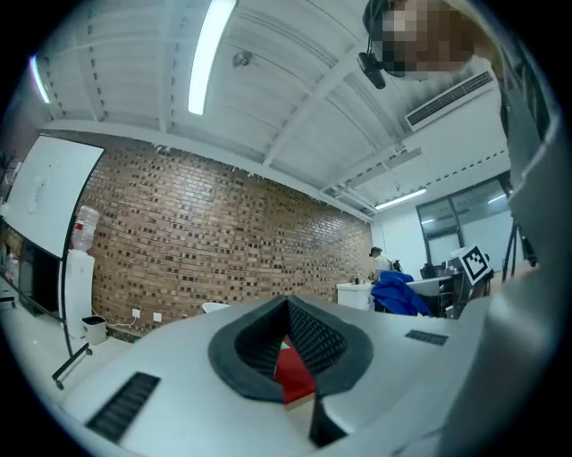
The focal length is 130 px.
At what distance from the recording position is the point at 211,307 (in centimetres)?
119.1
